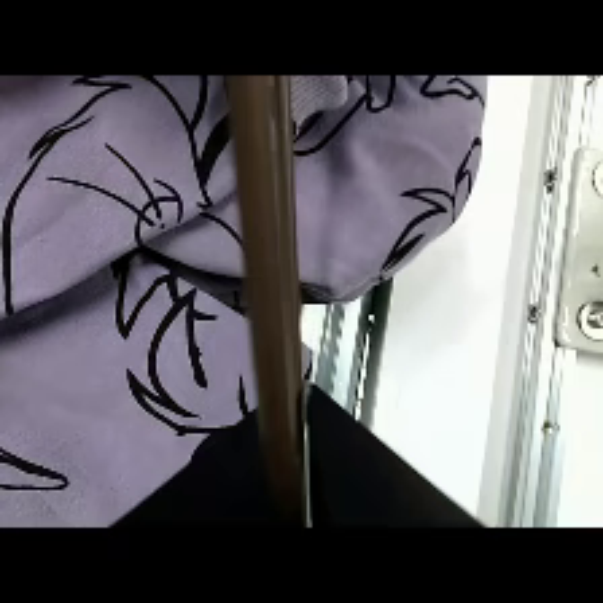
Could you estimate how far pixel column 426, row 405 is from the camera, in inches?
12.1in or so.

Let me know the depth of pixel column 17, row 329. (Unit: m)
I'd say 0.214m.

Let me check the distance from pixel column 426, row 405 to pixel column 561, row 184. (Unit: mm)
It's about 129mm.

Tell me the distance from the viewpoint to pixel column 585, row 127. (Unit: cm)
It's 32.6cm away.

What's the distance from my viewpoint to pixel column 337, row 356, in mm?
I'd estimate 298mm.

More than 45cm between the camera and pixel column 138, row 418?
no

